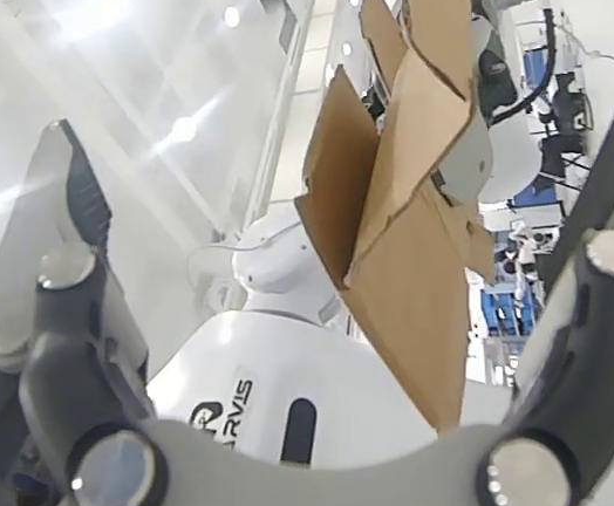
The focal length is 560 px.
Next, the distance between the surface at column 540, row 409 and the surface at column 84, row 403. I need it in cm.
~5.5 cm
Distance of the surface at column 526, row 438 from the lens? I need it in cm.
~6.9 cm
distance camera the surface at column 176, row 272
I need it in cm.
~486.5 cm
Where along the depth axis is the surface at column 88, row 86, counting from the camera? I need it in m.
~4.198 m
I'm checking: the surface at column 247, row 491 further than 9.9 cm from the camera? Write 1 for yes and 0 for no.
0
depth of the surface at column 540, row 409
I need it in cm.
~7.2 cm
